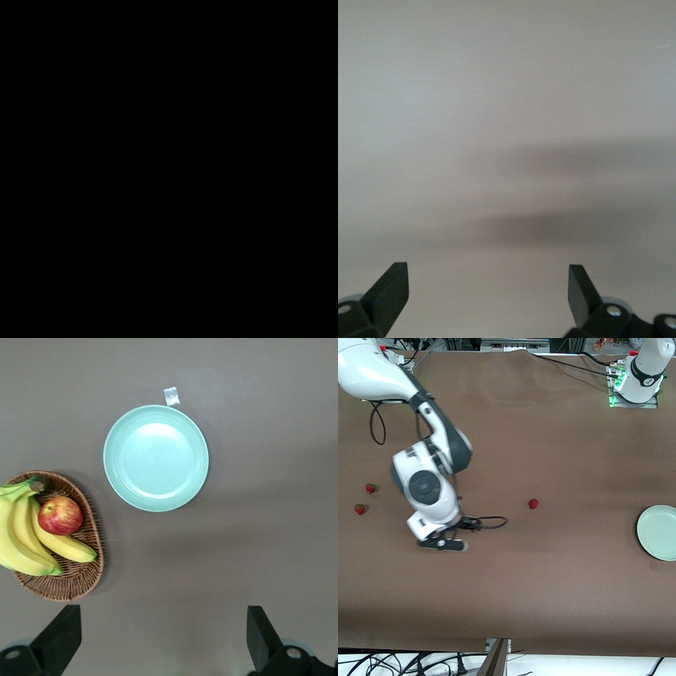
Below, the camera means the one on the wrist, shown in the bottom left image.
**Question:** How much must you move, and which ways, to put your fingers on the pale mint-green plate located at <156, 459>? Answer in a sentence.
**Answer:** Your fingertips get to the pale mint-green plate located at <156, 459> if you move the hand 4.2 centimeters left, 11.6 centimeters up and 39.0 centimeters forward.

